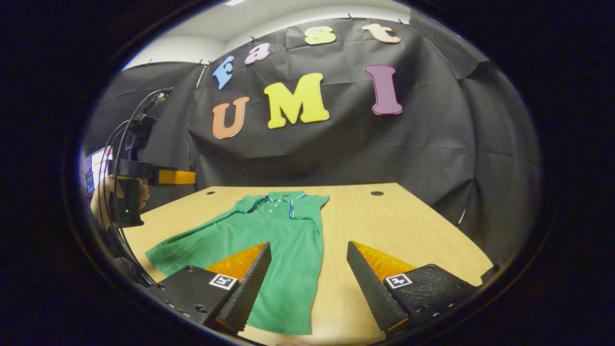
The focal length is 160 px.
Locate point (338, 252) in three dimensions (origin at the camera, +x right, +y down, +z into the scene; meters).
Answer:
(0.061, 0.175, 0.277)

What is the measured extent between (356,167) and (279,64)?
2.745 ft

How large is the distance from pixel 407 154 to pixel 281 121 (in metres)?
0.660

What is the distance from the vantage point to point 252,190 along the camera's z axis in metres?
0.768

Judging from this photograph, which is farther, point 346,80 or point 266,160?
point 266,160

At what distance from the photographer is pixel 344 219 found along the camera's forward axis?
0.412m

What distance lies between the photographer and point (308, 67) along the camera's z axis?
63.6cm

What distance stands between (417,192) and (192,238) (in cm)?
91.7

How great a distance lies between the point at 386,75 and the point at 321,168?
649 mm

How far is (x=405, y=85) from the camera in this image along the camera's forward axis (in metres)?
0.499

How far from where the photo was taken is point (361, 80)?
56.6 cm

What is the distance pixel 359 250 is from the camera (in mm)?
118

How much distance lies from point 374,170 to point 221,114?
1.034 metres

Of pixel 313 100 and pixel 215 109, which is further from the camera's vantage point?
pixel 215 109

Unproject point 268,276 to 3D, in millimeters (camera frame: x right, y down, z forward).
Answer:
(-74, 208, 223)

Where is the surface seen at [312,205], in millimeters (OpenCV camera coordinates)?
(13, 107, 503)

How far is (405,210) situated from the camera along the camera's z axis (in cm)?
40.2

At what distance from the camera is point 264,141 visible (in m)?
0.800

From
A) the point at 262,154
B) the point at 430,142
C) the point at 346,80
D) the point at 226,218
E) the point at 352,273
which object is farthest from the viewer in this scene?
the point at 262,154

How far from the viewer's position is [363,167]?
2.314 ft

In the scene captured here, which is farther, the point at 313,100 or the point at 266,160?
the point at 266,160

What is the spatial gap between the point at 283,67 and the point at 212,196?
91.4 cm

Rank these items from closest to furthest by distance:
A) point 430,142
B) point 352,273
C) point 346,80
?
point 352,273, point 430,142, point 346,80
